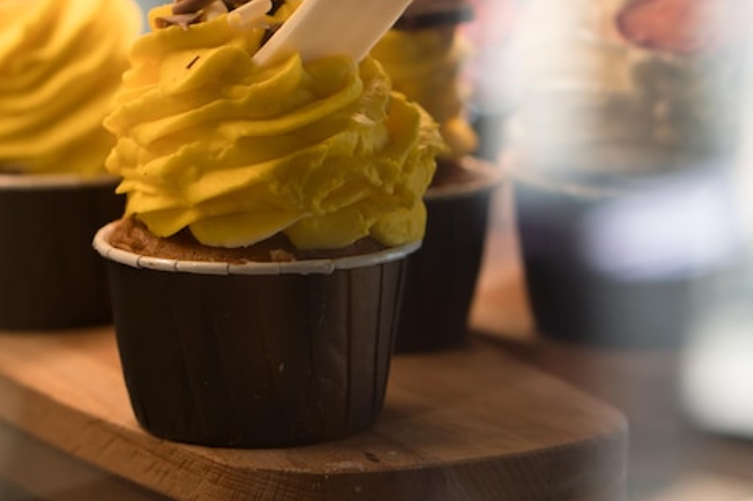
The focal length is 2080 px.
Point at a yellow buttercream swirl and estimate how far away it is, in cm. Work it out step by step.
Location: (266, 141)
Opposite edges: (117, 109), (429, 177)
Apparent size = √((429 - 117)² + (177 - 109)²) = 319 px
Real size ≈ 6.1 cm
Distance = focal length · real size / apparent size = 2080 · 6.1 / 319 = 39.8 cm
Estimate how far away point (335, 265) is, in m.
0.40
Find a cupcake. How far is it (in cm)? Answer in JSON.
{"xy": [265, 208], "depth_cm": 39.5}
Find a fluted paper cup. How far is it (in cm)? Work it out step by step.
Location: (253, 344)
Opposite edges: (117, 341), (390, 347)
Apparent size = √((390 - 117)² + (347 - 341)²) = 273 px
Real size ≈ 5.3 cm
Distance = focal length · real size / apparent size = 2080 · 5.3 / 273 = 40.4 cm
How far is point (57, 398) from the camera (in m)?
0.44
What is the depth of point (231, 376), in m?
0.40
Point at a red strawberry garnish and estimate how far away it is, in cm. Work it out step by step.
Location: (688, 13)
Opposite edges: (617, 26), (747, 4)
Apparent size = √((747 - 617)² + (26 - 4)²) = 132 px
Real size ≈ 3.1 cm
Distance = focal length · real size / apparent size = 2080 · 3.1 / 132 = 48.8 cm
